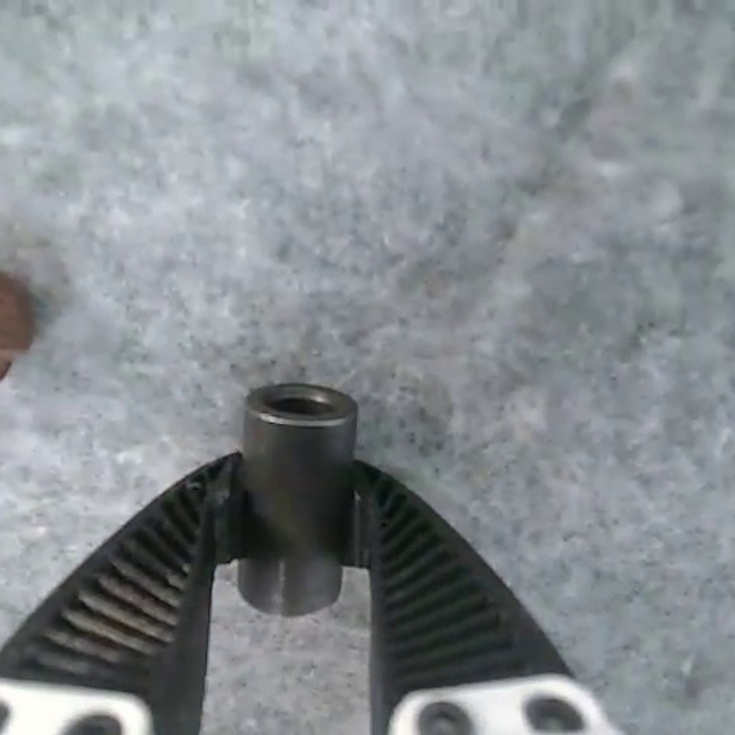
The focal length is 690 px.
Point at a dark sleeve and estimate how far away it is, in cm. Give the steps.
Position in the image: (297, 437)
Opposite edges: (296, 614), (299, 383)
Span in the image = sqrt((299 - 296)^2 + (614 - 383)^2) = 231 px
True span: about 3.9 cm
Distance = focal length * true span / span in the image = 690 * 3.9 / 231 = 11.6 cm
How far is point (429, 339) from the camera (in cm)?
11.9
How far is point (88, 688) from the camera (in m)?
0.077
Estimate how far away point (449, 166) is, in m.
0.111
